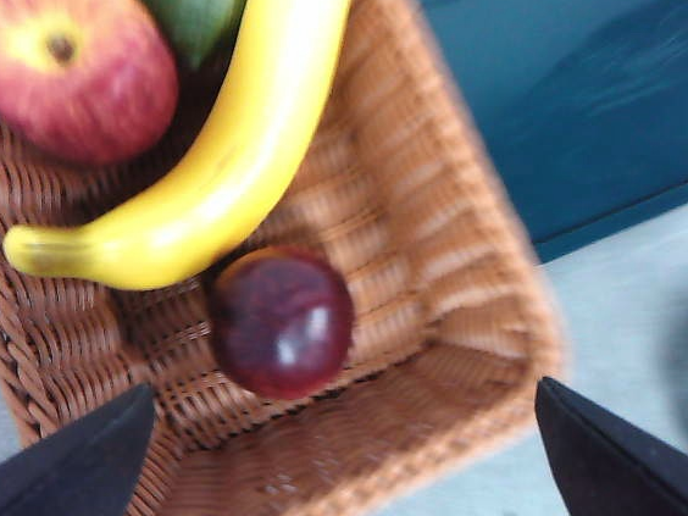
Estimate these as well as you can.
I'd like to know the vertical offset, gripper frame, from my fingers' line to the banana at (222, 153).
Nudge it 3.5 cm up.
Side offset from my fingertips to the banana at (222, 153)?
Approximately 5.1 cm left.
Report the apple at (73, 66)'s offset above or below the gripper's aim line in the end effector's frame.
Jog 6.7 cm up.
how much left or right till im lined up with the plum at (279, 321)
I'd say 2.5 cm left.
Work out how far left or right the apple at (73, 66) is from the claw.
Estimate: 9.6 cm left.
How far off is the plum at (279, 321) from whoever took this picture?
Maybe 19.7 cm.
